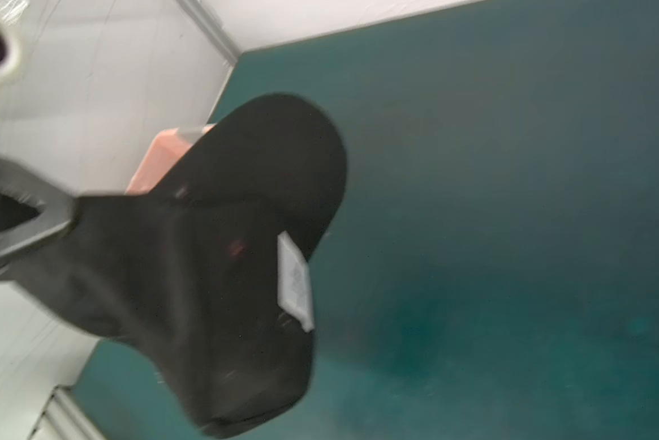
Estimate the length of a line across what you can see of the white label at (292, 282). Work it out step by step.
Physical span ≈ 5.2 cm
Endpoints: (289, 236), (296, 318)
Span in the image = √((296 - 289)² + (318 - 236)²) = 82 px
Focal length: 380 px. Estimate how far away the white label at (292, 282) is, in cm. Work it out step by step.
Distance = focal length × physical span / span in the image = 380 × 5.2 / 82 = 24.1 cm
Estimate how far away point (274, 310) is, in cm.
23.2
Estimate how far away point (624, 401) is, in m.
0.283
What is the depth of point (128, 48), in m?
0.693
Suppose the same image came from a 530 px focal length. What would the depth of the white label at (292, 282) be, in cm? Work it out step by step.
Distance = focal length × physical span / span in the image = 530 × 5.2 / 82 = 33.6 cm
